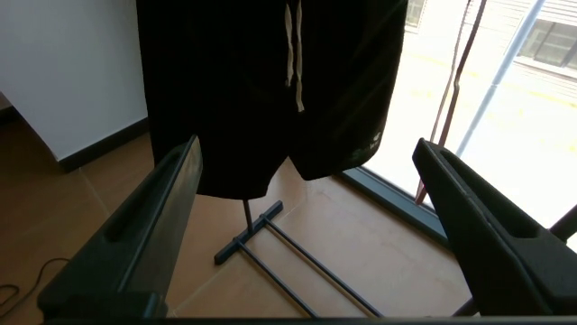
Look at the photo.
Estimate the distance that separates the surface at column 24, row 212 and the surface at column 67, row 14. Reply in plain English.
The 3D distance between the surface at column 24, row 212 and the surface at column 67, row 14 comes to 1.03 metres.
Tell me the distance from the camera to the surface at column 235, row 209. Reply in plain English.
From where the picture was taken, the surface at column 235, row 209 is about 1.46 metres away.
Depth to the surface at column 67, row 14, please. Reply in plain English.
The surface at column 67, row 14 sits 1.39 metres from the camera.
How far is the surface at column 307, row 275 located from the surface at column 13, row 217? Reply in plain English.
The estimated distance from the surface at column 13, row 217 to the surface at column 307, row 275 is 1.53 metres.
